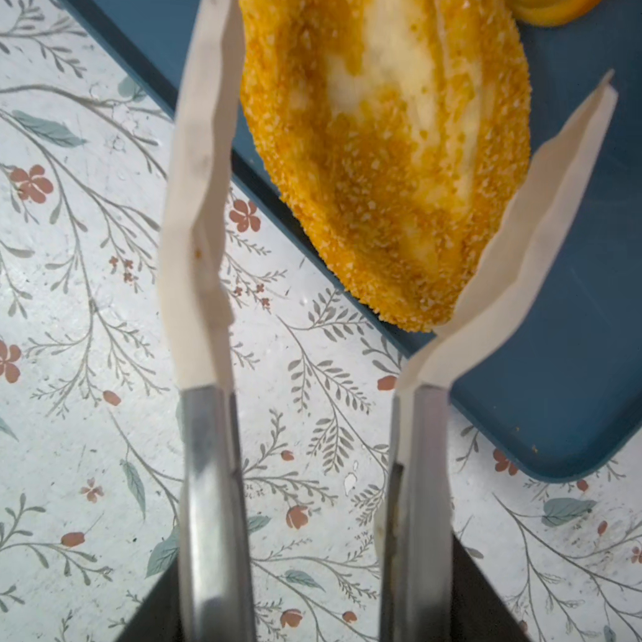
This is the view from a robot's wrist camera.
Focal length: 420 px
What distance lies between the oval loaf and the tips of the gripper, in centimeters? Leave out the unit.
11.3
